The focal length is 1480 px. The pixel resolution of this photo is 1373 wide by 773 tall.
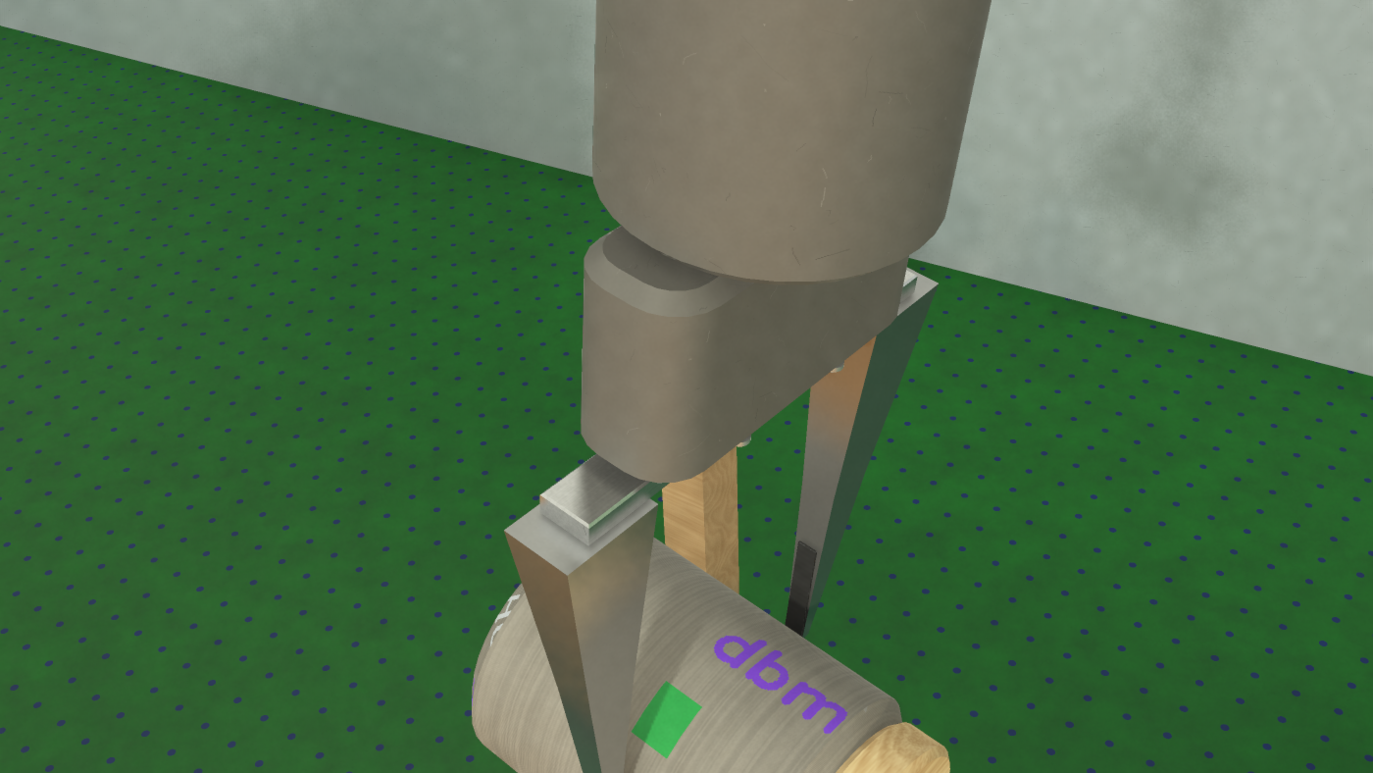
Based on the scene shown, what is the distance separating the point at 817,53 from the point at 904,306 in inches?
5.17

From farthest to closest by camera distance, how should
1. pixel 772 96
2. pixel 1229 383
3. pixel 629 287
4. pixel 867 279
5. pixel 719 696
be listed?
pixel 1229 383 → pixel 719 696 → pixel 867 279 → pixel 629 287 → pixel 772 96

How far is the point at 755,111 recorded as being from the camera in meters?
0.246

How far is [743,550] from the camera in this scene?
1999mm

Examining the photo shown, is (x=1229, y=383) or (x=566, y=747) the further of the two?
(x=1229, y=383)

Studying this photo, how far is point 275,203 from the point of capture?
9.291 feet

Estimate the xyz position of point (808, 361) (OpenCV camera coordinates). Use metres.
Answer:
(0.026, -0.005, 0.314)

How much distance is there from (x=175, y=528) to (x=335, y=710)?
0.451 meters

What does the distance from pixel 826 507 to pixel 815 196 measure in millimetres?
155

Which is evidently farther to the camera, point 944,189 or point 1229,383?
point 1229,383

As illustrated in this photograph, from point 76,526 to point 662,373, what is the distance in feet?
6.602

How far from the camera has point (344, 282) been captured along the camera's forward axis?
2.592 metres

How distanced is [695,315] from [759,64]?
5.0cm

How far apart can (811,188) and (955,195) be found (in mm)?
2282

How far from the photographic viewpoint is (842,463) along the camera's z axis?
383 millimetres

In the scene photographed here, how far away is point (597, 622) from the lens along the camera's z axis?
31.2 cm

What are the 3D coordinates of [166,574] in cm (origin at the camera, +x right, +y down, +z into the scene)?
(-70.4, 25.4, 200.0)

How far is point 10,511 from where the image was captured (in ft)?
6.949

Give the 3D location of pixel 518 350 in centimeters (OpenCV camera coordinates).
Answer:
(-27.3, -5.8, 240.3)

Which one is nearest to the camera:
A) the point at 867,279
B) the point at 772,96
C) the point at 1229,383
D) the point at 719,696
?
the point at 772,96

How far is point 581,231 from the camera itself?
2705mm

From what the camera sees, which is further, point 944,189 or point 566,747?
point 566,747

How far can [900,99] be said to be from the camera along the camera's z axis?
248 millimetres
